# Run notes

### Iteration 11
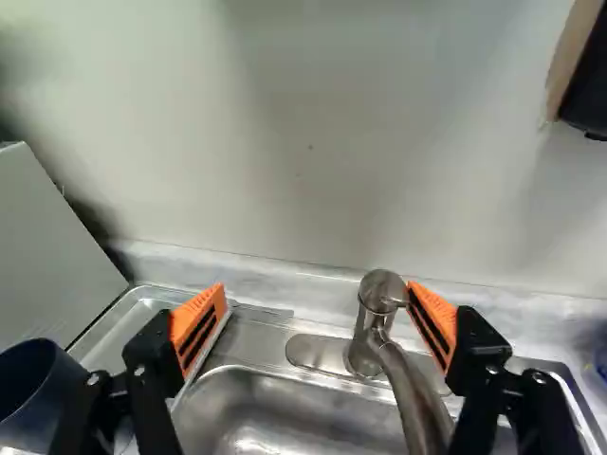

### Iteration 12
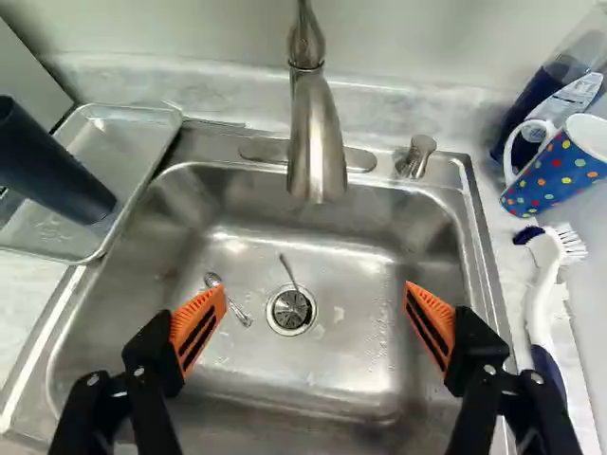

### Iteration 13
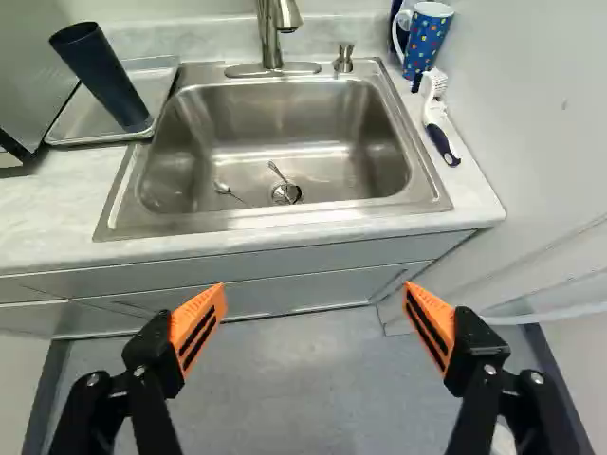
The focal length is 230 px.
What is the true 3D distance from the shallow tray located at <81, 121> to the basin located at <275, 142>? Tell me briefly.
Roughly 476 millimeters.
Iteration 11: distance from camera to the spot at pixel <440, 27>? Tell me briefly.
The depth is 194 millimeters.
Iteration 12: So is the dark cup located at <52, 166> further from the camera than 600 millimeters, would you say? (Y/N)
N
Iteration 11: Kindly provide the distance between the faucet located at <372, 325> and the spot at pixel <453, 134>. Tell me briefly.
About 232 millimeters, straight-line.
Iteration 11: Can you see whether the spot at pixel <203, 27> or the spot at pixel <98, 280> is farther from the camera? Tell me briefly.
The more distant is the spot at pixel <98, 280>.
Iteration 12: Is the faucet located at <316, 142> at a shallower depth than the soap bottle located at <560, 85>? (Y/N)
Y
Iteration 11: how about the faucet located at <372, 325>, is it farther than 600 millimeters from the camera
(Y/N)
N
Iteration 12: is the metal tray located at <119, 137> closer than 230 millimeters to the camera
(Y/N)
N
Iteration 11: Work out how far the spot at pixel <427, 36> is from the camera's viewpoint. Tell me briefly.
Roughly 199 millimeters.
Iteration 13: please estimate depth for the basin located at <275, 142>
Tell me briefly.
727 millimeters, roughly.
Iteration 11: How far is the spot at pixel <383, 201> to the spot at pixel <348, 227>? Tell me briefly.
~66 millimeters
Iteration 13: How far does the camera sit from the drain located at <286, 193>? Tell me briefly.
The depth is 688 millimeters.
